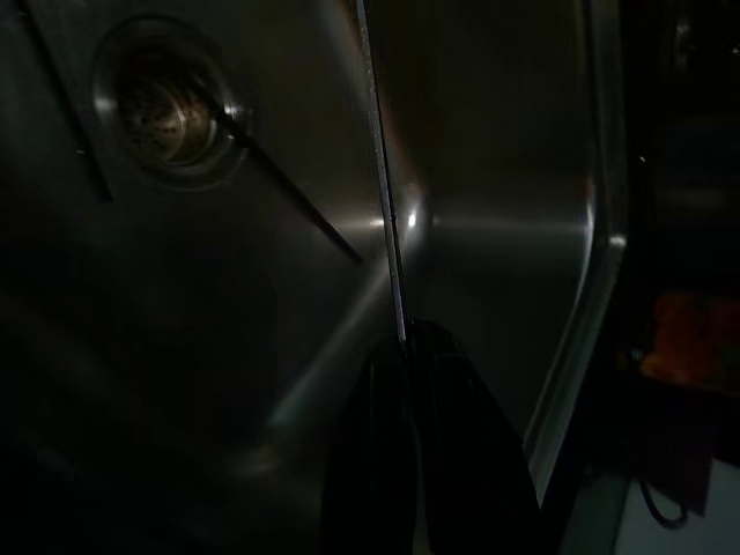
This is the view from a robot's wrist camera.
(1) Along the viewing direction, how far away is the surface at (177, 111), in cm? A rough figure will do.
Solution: 32 cm.
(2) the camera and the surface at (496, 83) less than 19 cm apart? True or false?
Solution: False.
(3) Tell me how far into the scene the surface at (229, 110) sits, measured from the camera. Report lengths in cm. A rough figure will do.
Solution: 34 cm.
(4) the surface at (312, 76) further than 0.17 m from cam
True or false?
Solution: True.
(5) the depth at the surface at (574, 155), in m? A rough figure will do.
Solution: 0.38 m.
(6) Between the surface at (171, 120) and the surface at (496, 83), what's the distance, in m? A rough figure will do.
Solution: 0.25 m.
